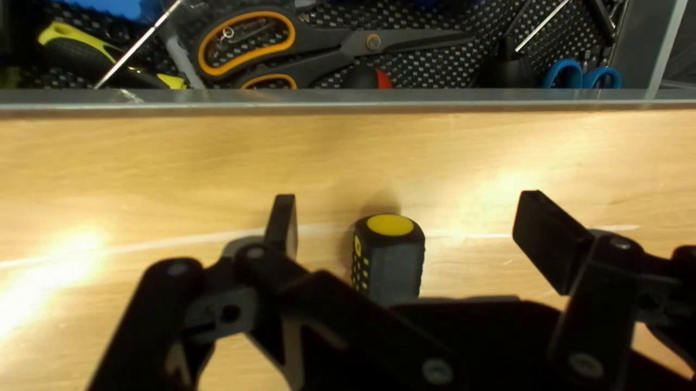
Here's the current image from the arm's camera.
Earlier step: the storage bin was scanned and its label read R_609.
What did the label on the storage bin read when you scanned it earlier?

It read R_609.

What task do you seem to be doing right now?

I seem to be reaching to grasp a black and yellow object on the wooden surface.

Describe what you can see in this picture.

A black gripper is open around a black object with a yellow top on a light wooden surface, with a container of scissors and other tools behind it.

What is the depth value of the surface at [139, 243]? Use a full sentence.

The depth of the surface at [139, 243] is 176 millimeters.

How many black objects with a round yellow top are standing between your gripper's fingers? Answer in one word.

One

What's the range from the camera to the surface at [449, 320]? Use a full sentence.

The depth at the surface at [449, 320] is 90 millimeters.

